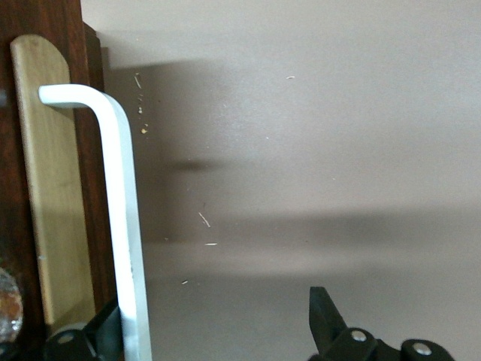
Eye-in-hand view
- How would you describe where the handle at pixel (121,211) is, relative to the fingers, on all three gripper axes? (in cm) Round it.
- About 4 cm left, 5 cm up and 4 cm back.
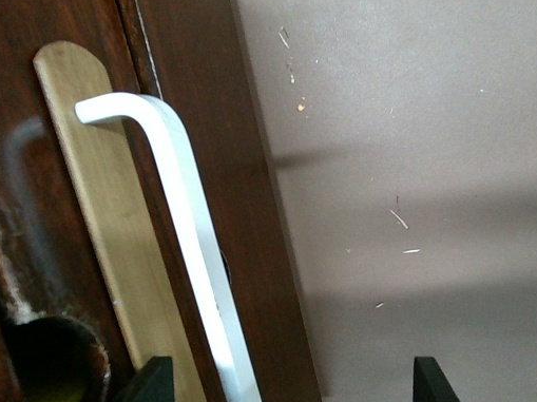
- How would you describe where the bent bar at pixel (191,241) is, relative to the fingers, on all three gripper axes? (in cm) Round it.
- About 3 cm left, 5 cm up and 2 cm back.
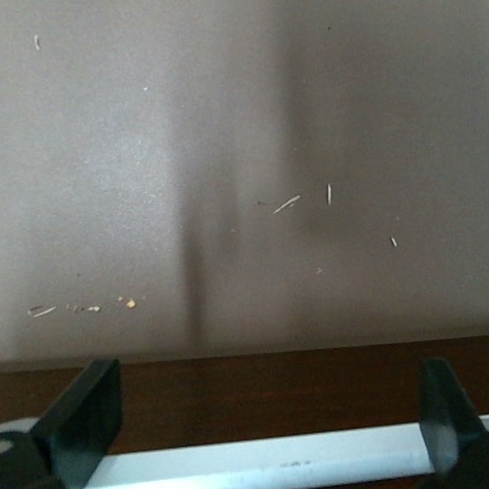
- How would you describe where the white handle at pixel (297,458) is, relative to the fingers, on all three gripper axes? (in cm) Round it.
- About 1 cm right, 2 cm down and 2 cm back.
